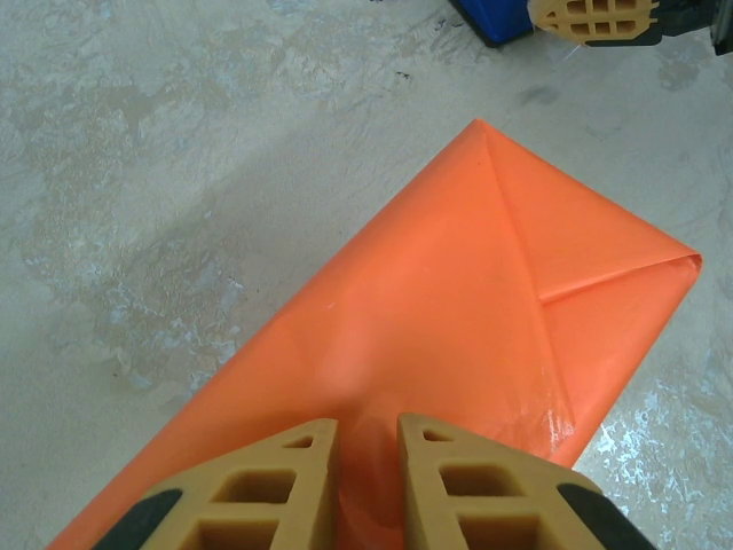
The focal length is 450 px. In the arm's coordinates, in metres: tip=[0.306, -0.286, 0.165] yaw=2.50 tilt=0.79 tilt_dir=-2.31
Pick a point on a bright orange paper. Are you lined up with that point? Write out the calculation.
Bright orange paper: at (457, 299)
Where the gripper would land if it went straight down: (365, 435)
Gap right in the picture ≈ 0.020 m
Gap up in the picture ≈ 0.029 m
Picture right, in the arm's axes = (cos(yaw), sin(yaw)) = (cos(2.50), sin(2.50)) = (-0.801, 0.598)
Picture up, in the arm's axes = (-sin(yaw), cos(yaw)) = (-0.598, -0.801)
Move = gap right * picture right + gap up * picture up = 0.020 * (-0.801, 0.598) + 0.029 * (-0.598, -0.801) = (-0.033, -0.011) m
New position = tip + move = (0.306, -0.286) + (-0.033, -0.011) = (0.273, -0.297) m
Distance to move = sqrt((-0.033)^2 + (-0.011)^2) = 0.035 m
Lined up (within 0.02 m)? 0.035 >= 0.02, so no
